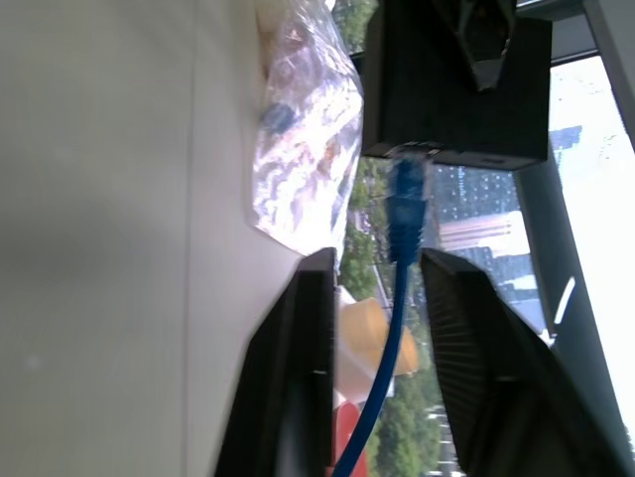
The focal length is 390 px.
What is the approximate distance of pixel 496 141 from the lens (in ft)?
0.39

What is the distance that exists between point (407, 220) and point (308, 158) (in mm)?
344

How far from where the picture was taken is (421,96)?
0.12 m

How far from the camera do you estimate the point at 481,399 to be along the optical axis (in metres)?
0.06

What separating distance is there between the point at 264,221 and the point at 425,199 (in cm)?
27.5

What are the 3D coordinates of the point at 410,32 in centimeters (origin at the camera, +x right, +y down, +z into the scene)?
(2.8, -6.0, 11.2)

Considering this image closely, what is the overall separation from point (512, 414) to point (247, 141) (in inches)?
13.22

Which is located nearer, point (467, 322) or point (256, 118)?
point (467, 322)

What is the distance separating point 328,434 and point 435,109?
0.09 metres

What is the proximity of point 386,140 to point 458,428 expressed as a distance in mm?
79

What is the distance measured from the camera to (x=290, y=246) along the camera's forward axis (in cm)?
41.3

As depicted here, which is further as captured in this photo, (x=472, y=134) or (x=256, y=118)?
(x=256, y=118)

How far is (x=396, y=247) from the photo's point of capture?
0.338ft

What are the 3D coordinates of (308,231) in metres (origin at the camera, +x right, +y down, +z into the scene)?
(-0.005, -0.008, 0.445)

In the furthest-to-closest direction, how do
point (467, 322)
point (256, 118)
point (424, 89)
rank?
1. point (256, 118)
2. point (424, 89)
3. point (467, 322)

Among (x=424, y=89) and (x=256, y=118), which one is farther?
(x=256, y=118)

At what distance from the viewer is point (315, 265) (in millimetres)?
85

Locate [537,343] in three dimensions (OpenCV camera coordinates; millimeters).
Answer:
(37, 17, 65)

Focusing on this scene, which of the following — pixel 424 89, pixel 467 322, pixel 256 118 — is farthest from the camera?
pixel 256 118

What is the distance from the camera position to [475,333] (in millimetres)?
66

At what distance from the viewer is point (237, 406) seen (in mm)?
61

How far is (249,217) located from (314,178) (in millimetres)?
125

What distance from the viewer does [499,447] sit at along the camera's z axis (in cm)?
6.2
